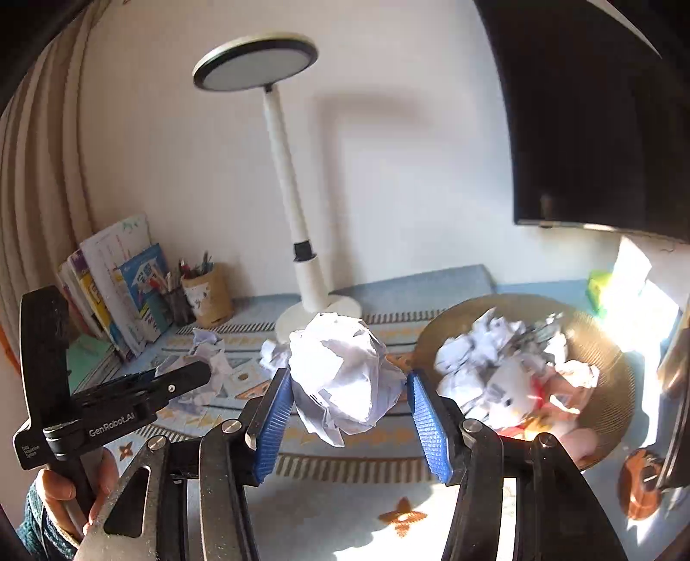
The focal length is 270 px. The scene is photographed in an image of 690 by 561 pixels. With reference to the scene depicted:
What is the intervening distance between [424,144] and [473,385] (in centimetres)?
39.2

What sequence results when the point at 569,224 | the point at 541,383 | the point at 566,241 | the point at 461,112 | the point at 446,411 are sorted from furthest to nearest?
the point at 566,241 > the point at 461,112 > the point at 569,224 > the point at 541,383 > the point at 446,411

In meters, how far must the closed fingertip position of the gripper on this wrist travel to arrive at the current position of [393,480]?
0.17

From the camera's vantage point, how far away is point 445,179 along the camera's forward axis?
16.35 inches

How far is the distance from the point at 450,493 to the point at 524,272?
0.47 meters

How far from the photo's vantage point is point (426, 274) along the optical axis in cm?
51.3

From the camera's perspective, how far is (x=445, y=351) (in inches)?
11.19

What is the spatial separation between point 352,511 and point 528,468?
210 mm

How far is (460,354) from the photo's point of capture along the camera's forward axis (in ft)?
0.90

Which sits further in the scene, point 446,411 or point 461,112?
point 461,112

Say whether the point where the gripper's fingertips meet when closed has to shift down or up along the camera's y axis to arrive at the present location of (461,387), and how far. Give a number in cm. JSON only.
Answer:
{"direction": "down", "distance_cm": 4.2}

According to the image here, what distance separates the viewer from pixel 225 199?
1.585 ft

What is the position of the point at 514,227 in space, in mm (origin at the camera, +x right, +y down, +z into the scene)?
(327, -156, 434)

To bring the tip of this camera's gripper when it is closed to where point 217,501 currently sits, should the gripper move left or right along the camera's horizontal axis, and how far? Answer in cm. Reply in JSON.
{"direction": "left", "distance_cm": 3.1}

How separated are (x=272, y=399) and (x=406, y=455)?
215 millimetres

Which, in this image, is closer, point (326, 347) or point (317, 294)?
point (326, 347)

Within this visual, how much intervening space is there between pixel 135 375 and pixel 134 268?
0.45 m

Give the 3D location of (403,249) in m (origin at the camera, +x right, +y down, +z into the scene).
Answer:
(0.107, -0.109, 0.498)

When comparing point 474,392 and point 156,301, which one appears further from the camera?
point 156,301

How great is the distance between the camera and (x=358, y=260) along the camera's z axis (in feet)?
1.72

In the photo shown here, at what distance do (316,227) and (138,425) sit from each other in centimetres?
45.3

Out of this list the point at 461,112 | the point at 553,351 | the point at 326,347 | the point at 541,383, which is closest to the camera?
the point at 326,347

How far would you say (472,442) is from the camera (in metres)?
0.06

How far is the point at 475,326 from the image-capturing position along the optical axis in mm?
284

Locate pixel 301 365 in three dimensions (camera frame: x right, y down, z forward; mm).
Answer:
(-20, 25, 111)

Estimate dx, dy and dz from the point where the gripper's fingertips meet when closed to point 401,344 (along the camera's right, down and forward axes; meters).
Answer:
(0.080, 0.022, 0.272)

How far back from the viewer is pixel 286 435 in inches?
11.35
